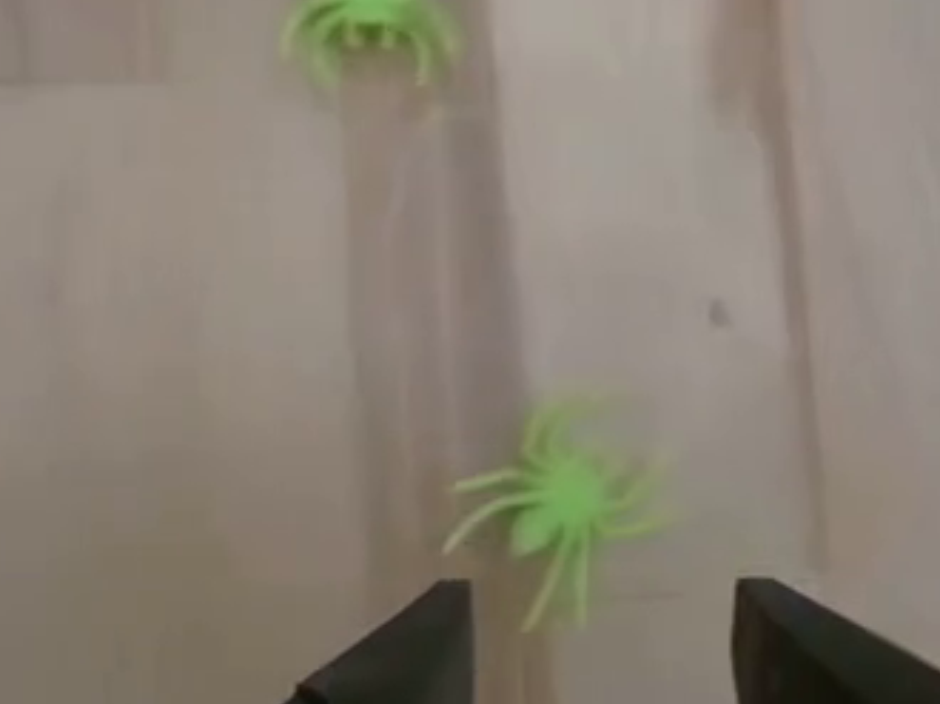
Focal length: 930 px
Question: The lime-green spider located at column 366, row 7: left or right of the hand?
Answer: Left.

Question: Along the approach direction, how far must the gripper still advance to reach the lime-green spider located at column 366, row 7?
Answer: 5.2 cm.

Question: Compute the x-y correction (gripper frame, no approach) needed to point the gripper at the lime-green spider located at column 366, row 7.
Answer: Left: 3.1 cm, then up: 7.0 cm.

